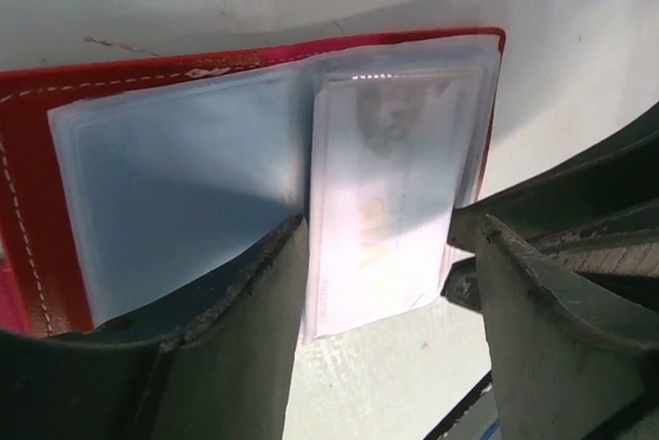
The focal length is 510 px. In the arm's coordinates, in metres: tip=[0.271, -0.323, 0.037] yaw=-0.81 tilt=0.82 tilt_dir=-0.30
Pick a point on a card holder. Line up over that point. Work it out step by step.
Card holder: at (6, 143)
Where the gripper would land: (364, 212)
Offset right in the picture ≈ -0.077 m
Offset up in the picture ≈ 0.046 m
Picture right, in the arm's axes = (cos(yaw), sin(yaw)) = (cos(-0.81), sin(-0.81)) = (0.689, -0.724)
Picture up, in the arm's axes = (-sin(yaw), cos(yaw)) = (0.724, 0.689)
Move = offset right * picture right + offset up * picture up = -0.077 * (0.689, -0.724) + 0.046 * (0.724, 0.689) = (-0.020, 0.087) m
Target = tip + move = (0.271, -0.323) + (-0.020, 0.087) = (0.251, -0.236) m
Distance to move = sqrt((-0.020)^2 + 0.087^2) = 0.089 m
Lined up before moving (within 0.02 m)? 0.089 >= 0.02, so no
